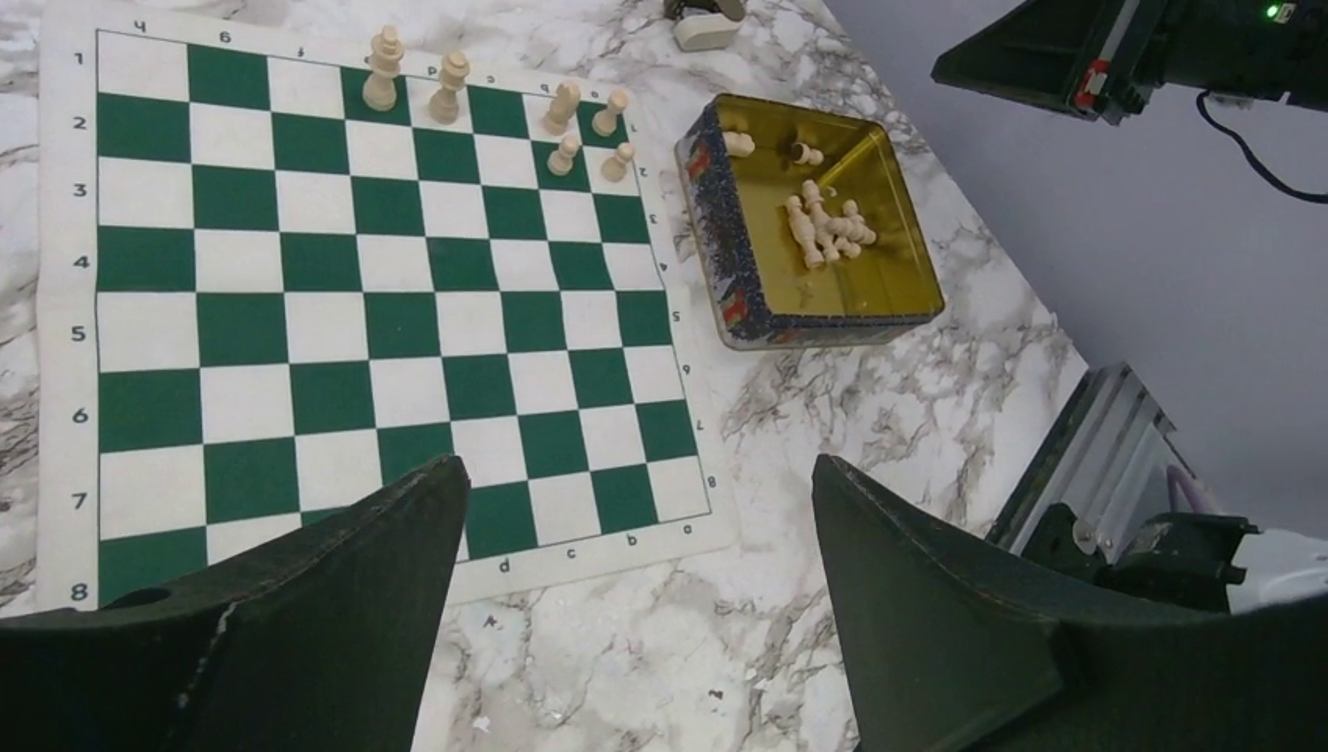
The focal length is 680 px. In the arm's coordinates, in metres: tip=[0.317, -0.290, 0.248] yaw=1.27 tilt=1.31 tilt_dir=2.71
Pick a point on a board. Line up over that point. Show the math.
Board: at (348, 301)
Going straight down, the gripper lands at: (450, 586)
Offset right in the picture ≈ -0.070 m
Offset up in the picture ≈ 0.142 m
Picture right, in the arm's axes = (cos(yaw), sin(yaw)) = (cos(1.27), sin(1.27)) = (0.296, 0.955)
Picture up, in the arm's axes = (-sin(yaw), cos(yaw)) = (-0.955, 0.296)
Move = offset right * picture right + offset up * picture up = -0.070 * (0.296, 0.955) + 0.142 * (-0.955, 0.296) = (-0.156, -0.025) m
New position = tip + move = (0.317, -0.290) + (-0.156, -0.025) = (0.161, -0.315) m
Distance to move = sqrt((-0.156)^2 + (-0.025)^2) = 0.158 m
Already lined up (within 0.02 m)? 0.158 >= 0.02, so no
